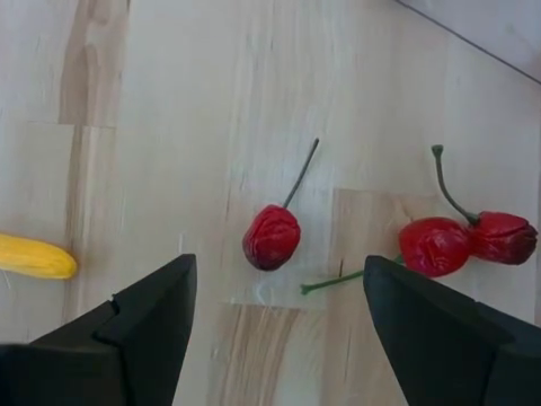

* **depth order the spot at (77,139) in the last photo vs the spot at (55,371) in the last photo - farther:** The spot at (77,139) in the last photo.
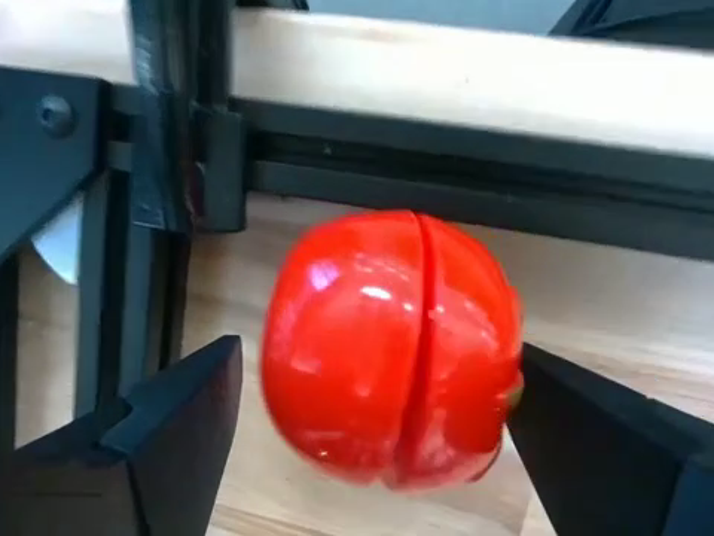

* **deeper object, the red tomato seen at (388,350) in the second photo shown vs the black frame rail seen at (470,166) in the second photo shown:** The black frame rail.
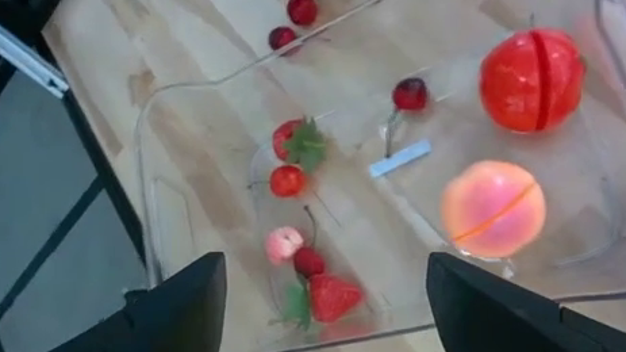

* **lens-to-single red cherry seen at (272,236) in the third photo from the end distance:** 5.1 inches.
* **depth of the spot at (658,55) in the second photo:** 4.5 inches.
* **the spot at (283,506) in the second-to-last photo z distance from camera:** 5.7 inches.
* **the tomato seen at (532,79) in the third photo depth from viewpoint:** 8.9 inches.
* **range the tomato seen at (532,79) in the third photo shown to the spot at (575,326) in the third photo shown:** 7.4 inches.
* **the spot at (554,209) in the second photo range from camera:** 4.2 inches.
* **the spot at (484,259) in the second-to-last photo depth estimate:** 3.5 inches.
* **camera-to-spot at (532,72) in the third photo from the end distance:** 6.4 inches.
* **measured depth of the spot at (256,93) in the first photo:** 5.8 inches.
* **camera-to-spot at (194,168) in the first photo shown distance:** 5.6 inches.
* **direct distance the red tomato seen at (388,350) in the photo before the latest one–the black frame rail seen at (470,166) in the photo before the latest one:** 1.9 inches.
